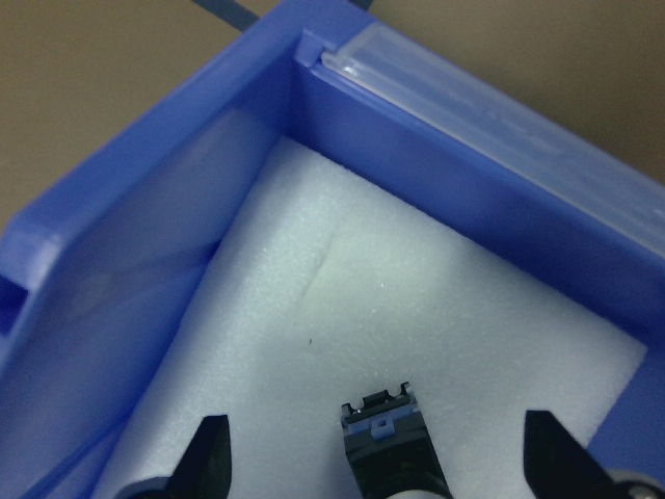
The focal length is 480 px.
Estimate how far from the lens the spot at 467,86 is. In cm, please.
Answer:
16.4cm.
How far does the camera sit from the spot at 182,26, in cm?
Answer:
21.4cm.
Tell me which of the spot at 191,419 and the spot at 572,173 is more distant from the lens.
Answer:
The spot at 191,419.
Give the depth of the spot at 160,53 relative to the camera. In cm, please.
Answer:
21.5cm.
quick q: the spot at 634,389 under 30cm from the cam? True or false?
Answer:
True.
